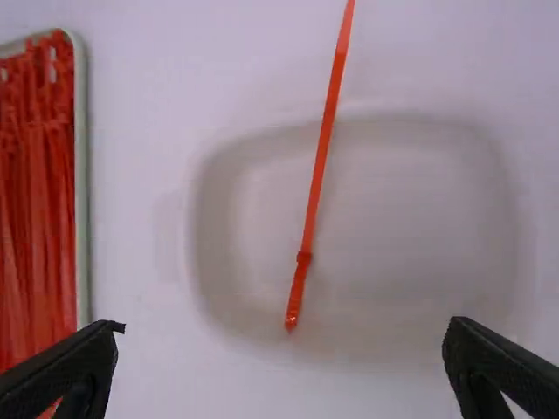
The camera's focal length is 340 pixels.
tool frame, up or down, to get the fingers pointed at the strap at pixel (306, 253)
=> down
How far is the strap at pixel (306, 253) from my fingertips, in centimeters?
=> 13.8
